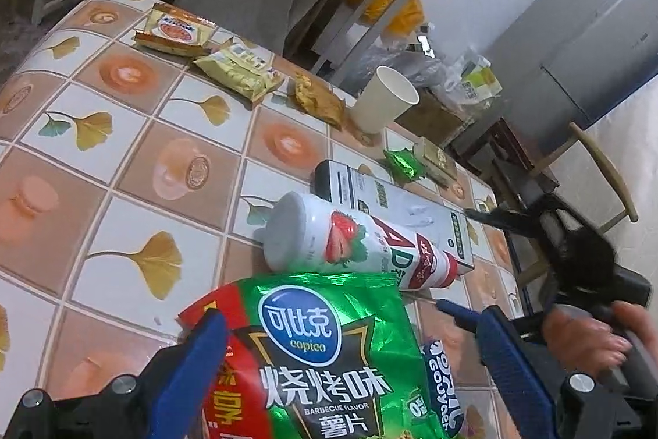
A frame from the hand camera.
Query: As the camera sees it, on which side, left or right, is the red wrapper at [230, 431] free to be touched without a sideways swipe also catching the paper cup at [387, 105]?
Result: left
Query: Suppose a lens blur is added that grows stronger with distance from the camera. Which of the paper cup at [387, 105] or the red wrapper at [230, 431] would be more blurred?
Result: the paper cup
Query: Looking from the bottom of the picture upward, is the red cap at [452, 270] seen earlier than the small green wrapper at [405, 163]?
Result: yes
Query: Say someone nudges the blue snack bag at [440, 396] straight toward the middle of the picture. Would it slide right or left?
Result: left
